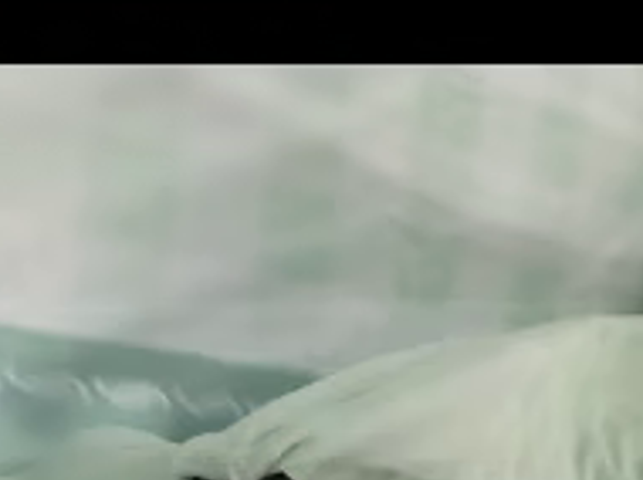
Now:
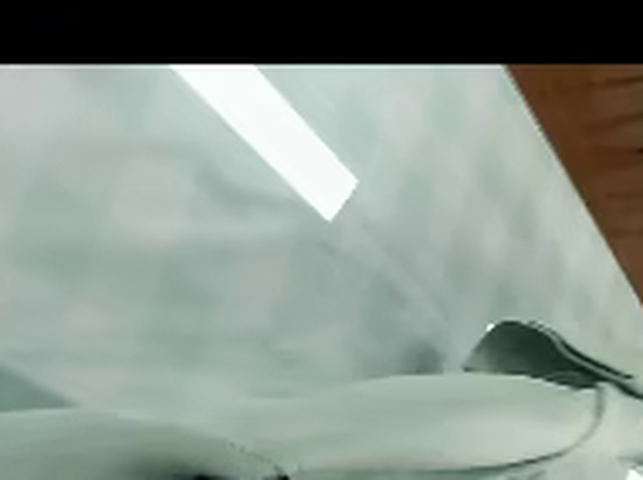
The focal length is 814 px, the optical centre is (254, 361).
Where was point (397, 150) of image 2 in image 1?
out of view
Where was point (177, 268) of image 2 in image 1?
[288, 203]
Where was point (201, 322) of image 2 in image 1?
[328, 254]
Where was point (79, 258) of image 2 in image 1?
[172, 227]
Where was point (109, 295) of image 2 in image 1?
[215, 256]
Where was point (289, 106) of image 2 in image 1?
out of view
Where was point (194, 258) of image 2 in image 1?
[307, 186]
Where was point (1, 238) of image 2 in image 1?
[82, 233]
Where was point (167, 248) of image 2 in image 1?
[272, 185]
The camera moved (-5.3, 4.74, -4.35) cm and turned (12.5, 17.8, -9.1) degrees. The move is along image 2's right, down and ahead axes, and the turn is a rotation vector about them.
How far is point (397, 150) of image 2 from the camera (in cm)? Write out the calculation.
Match in image 1: out of view, so can't triangulate
Depth: about 52.6 cm
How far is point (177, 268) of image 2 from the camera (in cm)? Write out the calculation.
Match in image 1: (288, 203)
Lens distortion: small
Corrected for the turn = (288, 203) rotated by (-12.5, -17.8, 9.1) degrees = (43, 368)
Disparity in x = 43 - 177 = -134 px
Pixels from centre = 43 - 254 = -211 px
Depth = (focal length * move right - pixels from centre * move ahead) / disparity = (814 * (-5.3) - (-211) * (-4.35)) / (-134) = (-4314.2 - 917.85) / (-134) = -5232.05 / (-134) = 39.0 cm
